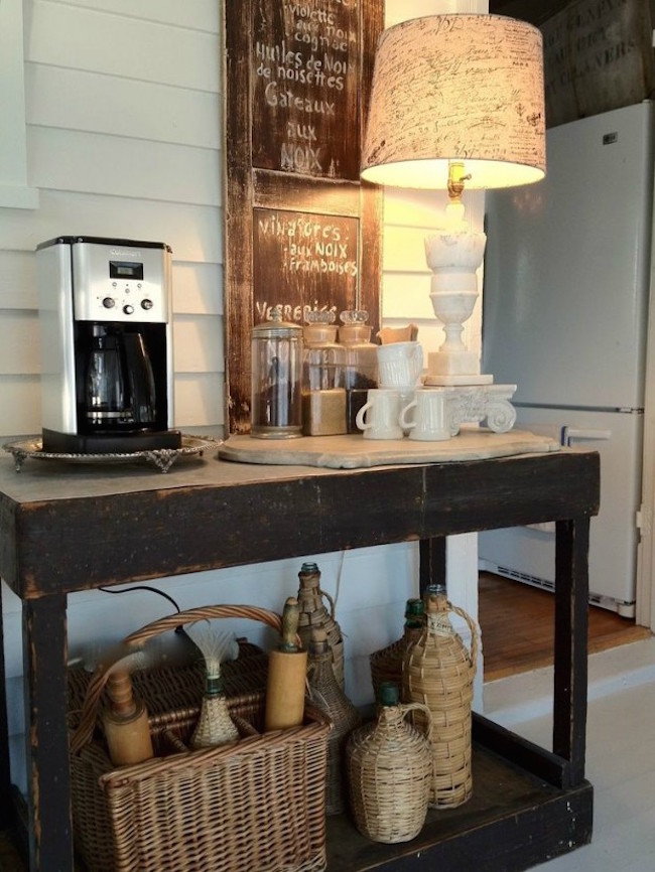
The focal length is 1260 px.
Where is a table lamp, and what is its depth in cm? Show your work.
Position in the image: (454, 149)
Endpoints: (457, 13), (470, 418)
Apparent size = sqrt((470 - 457)^2 + (418 - 13)^2) = 405 px
True size ≈ 72.9 cm
Depth = focal length * true size / apparent size = 1260 * 72.9 / 405 = 226.8 cm
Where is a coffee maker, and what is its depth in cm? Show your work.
Position in the image: (105, 345)
Endpoints: (101, 239), (111, 452)
Apparent size = sqrt((111 - 101)^2 + (452 - 239)^2) = 213 px
True size ≈ 33.2 cm
Depth = focal length * true size / apparent size = 1260 * 33.2 / 213 = 196.4 cm
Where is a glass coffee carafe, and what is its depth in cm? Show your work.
Position in the image: (118, 382)
Endpoints: (115, 327), (120, 429)
Apparent size = sqrt((120 - 115)^2 + (429 - 327)^2) = 102 px
True size ≈ 15.8 cm
Depth = focal length * true size / apparent size = 1260 * 15.8 / 102 = 195.2 cm
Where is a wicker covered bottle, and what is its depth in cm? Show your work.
Position in the image: (445, 698)
Endpoints: (437, 595), (453, 807)
Apparent size = sqrt((453 - 437)^2 + (807 - 595)^2) = 213 px
True size ≈ 37.6 cm
Depth = focal length * true size / apparent size = 1260 * 37.6 / 213 = 222.4 cm
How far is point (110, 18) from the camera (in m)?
2.245
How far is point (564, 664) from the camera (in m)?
2.266
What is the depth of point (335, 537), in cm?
190.9
